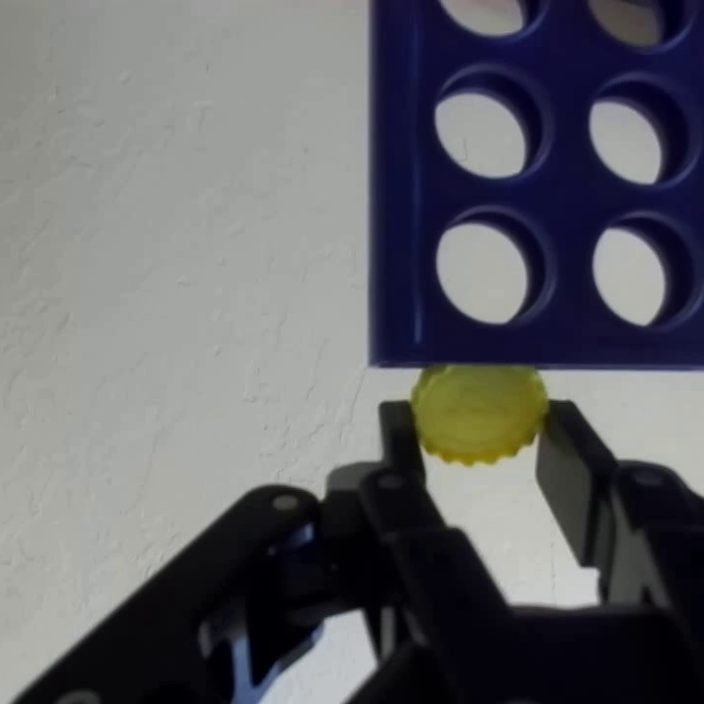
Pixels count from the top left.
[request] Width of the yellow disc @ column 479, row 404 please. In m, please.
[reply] Something like 0.030m.
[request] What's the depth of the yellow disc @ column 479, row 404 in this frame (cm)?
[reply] Looks like 15.9cm.
